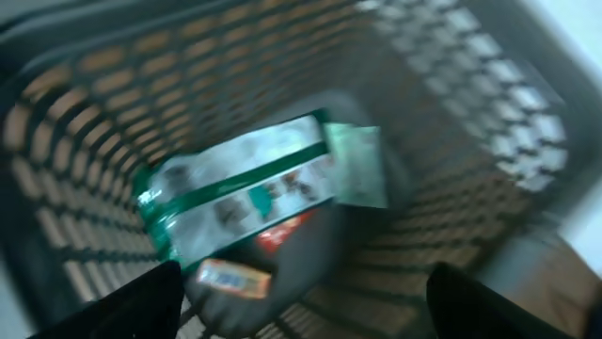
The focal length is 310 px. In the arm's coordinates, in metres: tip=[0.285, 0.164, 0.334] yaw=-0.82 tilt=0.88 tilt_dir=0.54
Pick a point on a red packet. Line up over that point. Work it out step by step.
Red packet: at (273, 236)
Spot straight below the gripper: (240, 291)
Gap right in the image ~ 0.039 m
Gap up in the image ~ 0.067 m
Image right, in the arm's axes = (cos(yaw), sin(yaw)) = (cos(-0.82), sin(-0.82)) = (0.682, -0.731)
Image up, in the arm's axes = (-sin(yaw), cos(yaw)) = (0.731, 0.682)
Move = gap right * image right + gap up * image up = 0.039 * (0.682, -0.731) + 0.067 * (0.731, 0.682) = (0.076, 0.017) m
Target = tip + move = (0.285, 0.164) + (0.076, 0.017) = (0.361, 0.181) m
Length of the move = sqrt(0.076**2 + 0.017**2) = 0.078 m
Lined up before the move (within 0.02 m)? 0.078 >= 0.02, so no
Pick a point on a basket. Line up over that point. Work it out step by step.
Basket: at (141, 79)
Spot straight below the gripper: (240, 291)
Gap right in the image ~ -0.102 m
Gap up in the image ~ 0.154 m
Image right, in the arm's axes = (cos(yaw), sin(yaw)) = (cos(-0.82), sin(-0.82)) = (0.682, -0.731)
Image up, in the arm's axes = (-sin(yaw), cos(yaw)) = (0.731, 0.682)
Move = gap right * image right + gap up * image up = -0.102 * (0.682, -0.731) + 0.154 * (0.731, 0.682) = (0.043, 0.180) m
Target = tip + move = (0.285, 0.164) + (0.043, 0.180) = (0.328, 0.344) m
Length of the move = sqrt(0.043**2 + 0.180**2) = 0.185 m
Lined up before the move (within 0.02 m)? 0.185 >= 0.02, so no
